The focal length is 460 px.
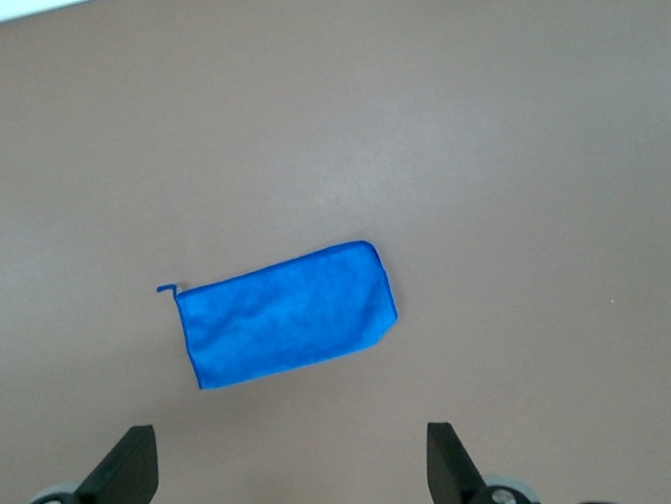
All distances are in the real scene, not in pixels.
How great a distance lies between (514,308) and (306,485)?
0.40 metres

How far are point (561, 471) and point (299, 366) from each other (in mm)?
419

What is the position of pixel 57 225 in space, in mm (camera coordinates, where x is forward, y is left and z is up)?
(634, 392, 38)

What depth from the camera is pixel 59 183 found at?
24.90 inches

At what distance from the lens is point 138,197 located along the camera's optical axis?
63.8cm

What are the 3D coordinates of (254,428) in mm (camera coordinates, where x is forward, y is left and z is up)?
(657, 118, -257)

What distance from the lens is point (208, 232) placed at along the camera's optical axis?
64.4cm

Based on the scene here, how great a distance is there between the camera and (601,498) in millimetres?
681

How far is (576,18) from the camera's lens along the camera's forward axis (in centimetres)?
65.3

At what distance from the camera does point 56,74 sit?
627 millimetres

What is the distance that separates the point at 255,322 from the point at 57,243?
30.2cm

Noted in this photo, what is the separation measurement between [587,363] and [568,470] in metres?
0.16

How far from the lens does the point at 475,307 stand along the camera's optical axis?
0.66m

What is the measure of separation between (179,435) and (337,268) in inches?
13.19

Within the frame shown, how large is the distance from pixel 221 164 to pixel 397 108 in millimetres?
257

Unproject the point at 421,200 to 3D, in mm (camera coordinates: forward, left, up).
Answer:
(654, -120, 72)

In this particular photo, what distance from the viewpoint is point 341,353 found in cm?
65.3

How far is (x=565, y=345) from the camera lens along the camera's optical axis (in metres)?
0.67
